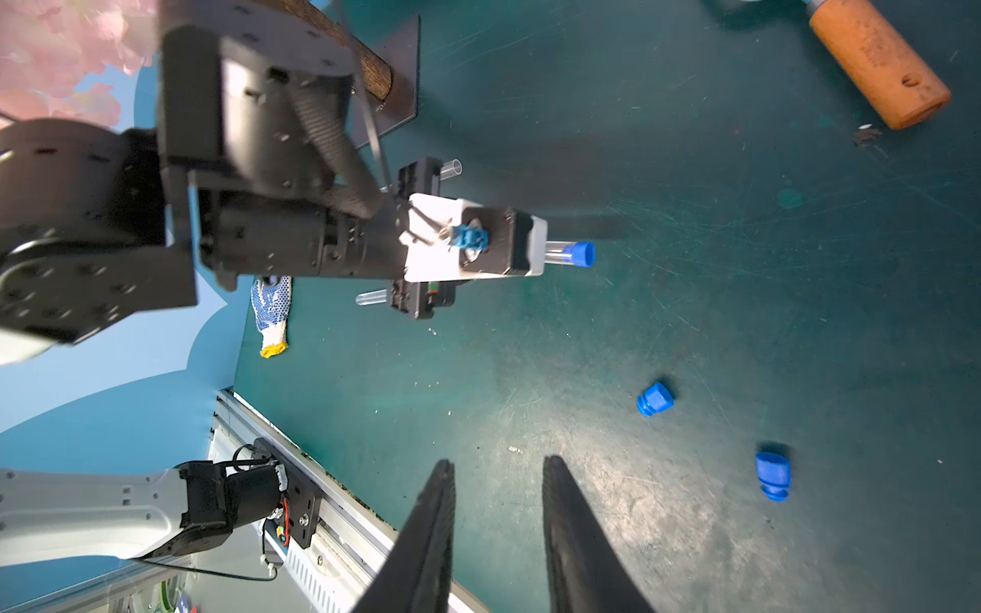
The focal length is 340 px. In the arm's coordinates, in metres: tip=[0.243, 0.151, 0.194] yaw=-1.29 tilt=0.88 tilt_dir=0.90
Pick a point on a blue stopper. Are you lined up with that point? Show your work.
Blue stopper: pixel (771, 465)
Spot straight below the gripper: (640, 414)
Error right in the image ≈ 0.068 m
Error up in the image ≈ -0.021 m
Image right, in the arm's axes = (cos(yaw), sin(yaw)) = (cos(-1.29), sin(-1.29)) = (0.277, -0.961)
Image up, in the arm's axes = (-sin(yaw), cos(yaw)) = (0.961, 0.277)
Move = error right × image right + error up × image up = 0.068 × (0.277, -0.961) + (-0.021) × (0.961, 0.277) = (-0.001, -0.071) m
Target = tip + move = (0.243, 0.151) + (-0.001, -0.071) = (0.242, 0.080) m
Distance to move = √((-0.001)² + (-0.071)²) = 0.071 m
Lined up (within 0.02 m)? 0.071 ≥ 0.02, so no
